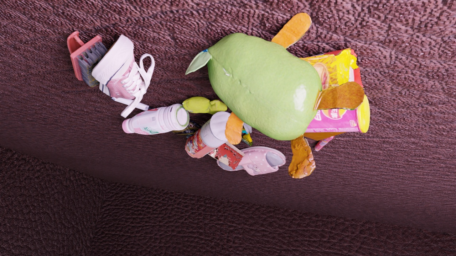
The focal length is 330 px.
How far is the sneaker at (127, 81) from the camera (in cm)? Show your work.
Opposite edges: (148, 53), (112, 97)
Physical size across the view ≈ 10.6 cm
Size in the image = sqrt((148 - 112)^2 + (97 - 53)^2) = 57 px
Depth = focal length * physical size / size in the image = 330 * 10.6 / 57 = 61.4 cm
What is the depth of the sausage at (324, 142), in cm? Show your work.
Opposite edges: (315, 151), (332, 136)
Physical size across the view ≈ 6.1 cm
Size in the image = sqrt((332 - 315)^2 + (151 - 136)^2) = 23 px
Depth = focal length * physical size / size in the image = 330 * 6.1 / 23 = 87.5 cm
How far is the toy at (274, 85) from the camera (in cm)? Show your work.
Opposite edges: (219, 40), (314, 168)
Physical size across the view ≈ 23.2 cm
Size in the image = sqrt((314 - 219)^2 + (168 - 40)^2) = 159 px
Depth = focal length * physical size / size in the image = 330 * 23.2 / 159 = 48.2 cm
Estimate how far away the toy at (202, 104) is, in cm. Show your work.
Opposite edges: (182, 104), (227, 107)
Physical size across the view ≈ 10.7 cm
Size in the image = sqrt((227 - 182)^2 + (107 - 104)^2) = 45 px
Depth = focal length * physical size / size in the image = 330 * 10.7 / 45 = 78.5 cm
